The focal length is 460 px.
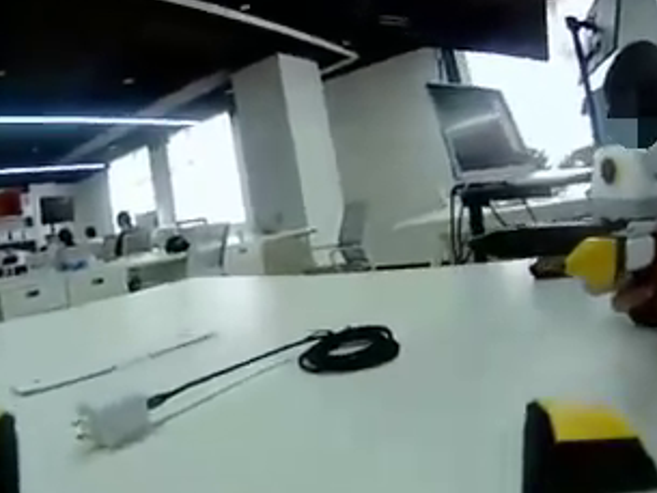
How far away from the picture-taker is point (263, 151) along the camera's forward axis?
469.5cm

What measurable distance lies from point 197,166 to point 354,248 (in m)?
3.40

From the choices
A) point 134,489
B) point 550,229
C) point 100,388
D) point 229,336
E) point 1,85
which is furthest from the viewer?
point 1,85

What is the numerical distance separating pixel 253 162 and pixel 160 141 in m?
2.07

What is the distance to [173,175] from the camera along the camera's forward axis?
6.18 metres

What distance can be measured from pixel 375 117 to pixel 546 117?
6.809ft

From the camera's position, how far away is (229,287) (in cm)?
107.0

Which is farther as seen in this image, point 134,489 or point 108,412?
point 108,412

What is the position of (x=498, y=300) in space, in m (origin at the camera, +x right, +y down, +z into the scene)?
(0.224, 0.073, 0.565)

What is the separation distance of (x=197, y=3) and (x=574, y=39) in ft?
9.27

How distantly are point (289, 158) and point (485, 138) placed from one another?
11.981ft

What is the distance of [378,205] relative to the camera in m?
5.45

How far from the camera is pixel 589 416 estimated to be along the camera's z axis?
84 millimetres

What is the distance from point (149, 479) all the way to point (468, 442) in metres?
0.20

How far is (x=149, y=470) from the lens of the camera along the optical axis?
0.26m

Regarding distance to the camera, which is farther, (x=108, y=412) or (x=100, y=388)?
(x=100, y=388)

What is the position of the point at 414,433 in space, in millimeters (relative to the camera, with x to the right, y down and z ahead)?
(60, 124, 282)

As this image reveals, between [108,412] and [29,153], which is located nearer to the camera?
[108,412]

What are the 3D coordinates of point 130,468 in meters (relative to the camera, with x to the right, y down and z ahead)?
(-0.128, 0.156, 0.263)

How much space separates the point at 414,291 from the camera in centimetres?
72.9

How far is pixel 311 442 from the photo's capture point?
0.960 ft

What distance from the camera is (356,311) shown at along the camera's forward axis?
2.164ft

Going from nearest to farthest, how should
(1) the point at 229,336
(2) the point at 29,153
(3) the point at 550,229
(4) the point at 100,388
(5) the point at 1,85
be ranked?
(3) the point at 550,229 → (4) the point at 100,388 → (1) the point at 229,336 → (5) the point at 1,85 → (2) the point at 29,153
